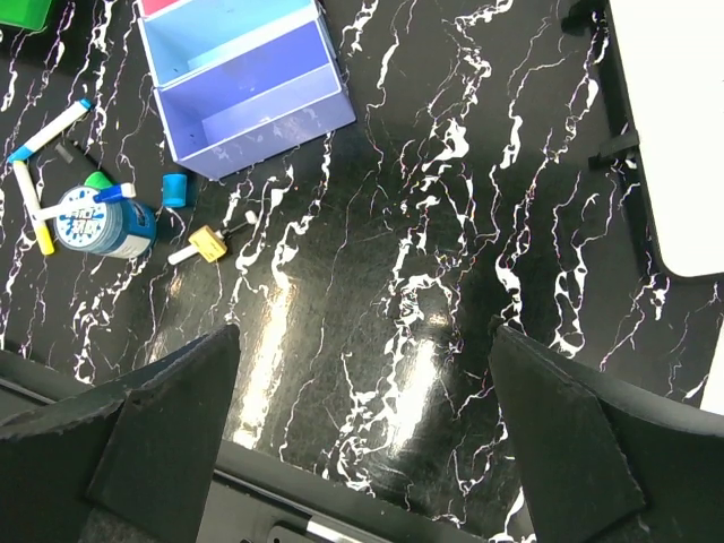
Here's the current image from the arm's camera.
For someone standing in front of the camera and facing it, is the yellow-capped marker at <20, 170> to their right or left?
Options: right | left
right

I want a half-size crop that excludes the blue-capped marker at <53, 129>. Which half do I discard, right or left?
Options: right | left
left

